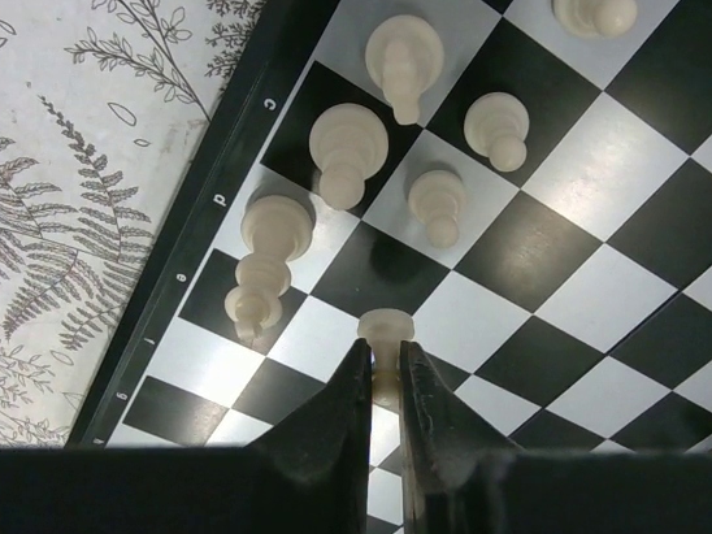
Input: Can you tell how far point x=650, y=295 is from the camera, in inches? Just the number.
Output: 7
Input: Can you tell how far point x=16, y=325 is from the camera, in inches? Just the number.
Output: 8
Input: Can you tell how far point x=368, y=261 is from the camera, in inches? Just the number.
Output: 7
